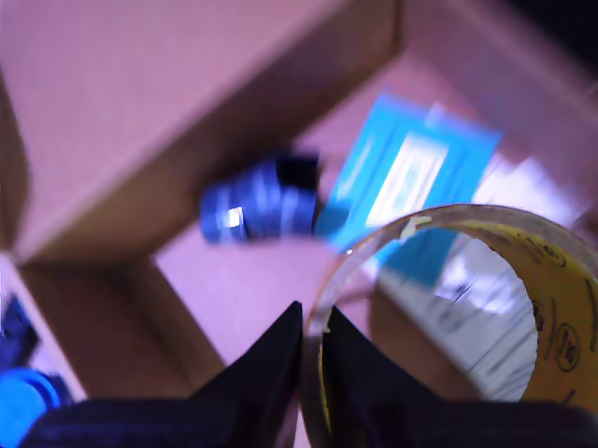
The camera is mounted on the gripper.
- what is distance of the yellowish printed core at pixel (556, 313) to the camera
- about 5.3 inches
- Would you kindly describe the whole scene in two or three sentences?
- An open cardboard box fills most of the view, with a dark blue cylindrical object and a bright blue card with a white patch lying inside it. In the foreground at the lower right is a ring with dark printed markings on its yellowish inner surface, next to the dark gripper fingers at the bottom edge. Most of the background is out of focus, and a bright blue round object is visible in the lower left corner.
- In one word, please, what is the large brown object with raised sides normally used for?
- Storage
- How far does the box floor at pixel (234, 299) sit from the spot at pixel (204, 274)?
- about 0.8 inches
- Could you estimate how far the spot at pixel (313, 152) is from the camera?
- about 9.1 inches
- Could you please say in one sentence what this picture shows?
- A close-up view from a gripper shows a ring with a yellowish printed inside in front of an open cardboard box holding a few blurry items.
